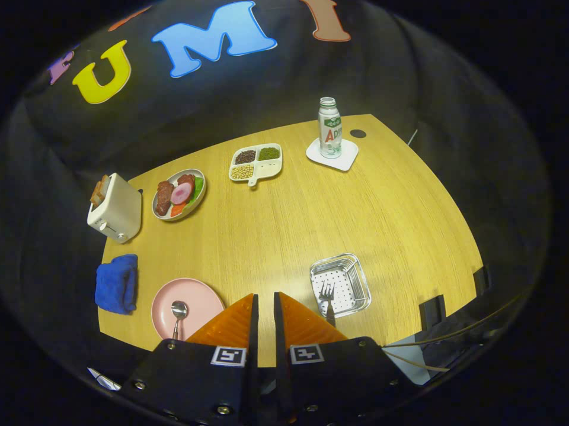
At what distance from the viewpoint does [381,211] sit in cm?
42.4

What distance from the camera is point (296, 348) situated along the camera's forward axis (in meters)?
0.065

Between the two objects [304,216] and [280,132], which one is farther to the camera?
[280,132]

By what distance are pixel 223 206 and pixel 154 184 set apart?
39.9 centimetres

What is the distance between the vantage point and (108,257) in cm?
45.9

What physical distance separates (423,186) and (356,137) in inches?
11.97

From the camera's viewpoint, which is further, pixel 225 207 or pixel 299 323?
pixel 225 207

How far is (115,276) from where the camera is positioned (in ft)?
1.110

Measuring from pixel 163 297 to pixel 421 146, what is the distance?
1148 mm

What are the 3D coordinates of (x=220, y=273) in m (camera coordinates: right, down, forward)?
(-0.139, 0.153, 0.389)

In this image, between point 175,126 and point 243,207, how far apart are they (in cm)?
48.8

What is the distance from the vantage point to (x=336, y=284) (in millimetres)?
337

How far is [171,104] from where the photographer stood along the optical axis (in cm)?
49.8

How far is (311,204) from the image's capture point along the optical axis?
1.536 ft

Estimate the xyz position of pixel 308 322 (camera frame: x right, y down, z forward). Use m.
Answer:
(0.015, 0.072, 0.095)

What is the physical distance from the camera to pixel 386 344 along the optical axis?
241mm

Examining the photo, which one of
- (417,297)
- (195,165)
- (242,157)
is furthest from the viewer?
(195,165)
